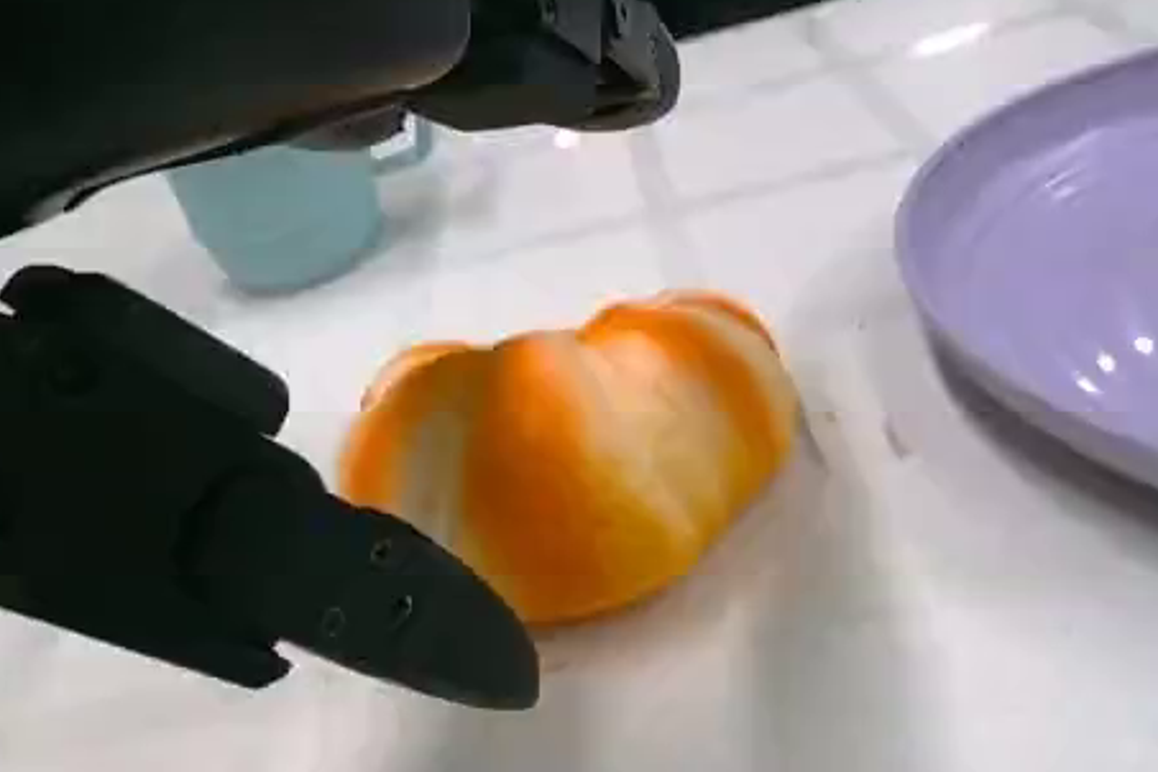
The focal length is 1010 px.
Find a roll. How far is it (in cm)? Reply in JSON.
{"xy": [576, 453], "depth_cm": 18.8}
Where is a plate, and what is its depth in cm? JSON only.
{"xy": [1126, 292], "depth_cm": 23.6}
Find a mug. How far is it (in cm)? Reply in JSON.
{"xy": [282, 216], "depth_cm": 36.8}
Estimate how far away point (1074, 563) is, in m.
0.19
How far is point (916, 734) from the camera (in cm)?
16.8
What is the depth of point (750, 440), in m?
0.21
